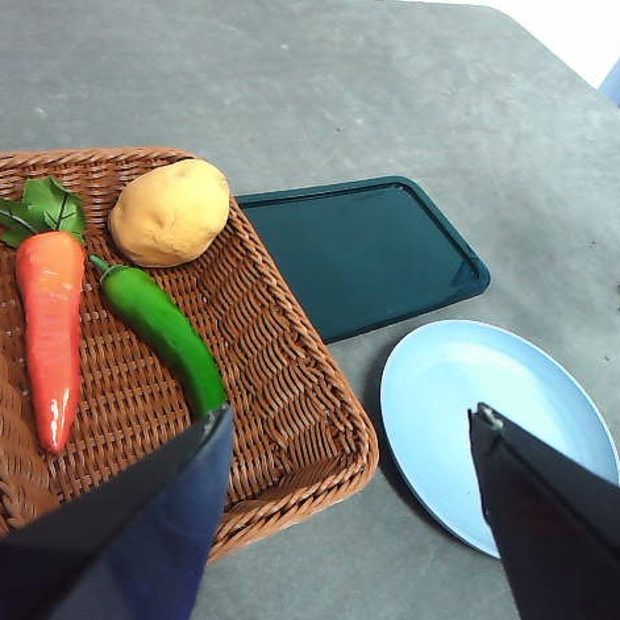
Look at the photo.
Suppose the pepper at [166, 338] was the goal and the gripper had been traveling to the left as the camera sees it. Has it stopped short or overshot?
stopped short
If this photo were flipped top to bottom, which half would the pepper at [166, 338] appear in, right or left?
left
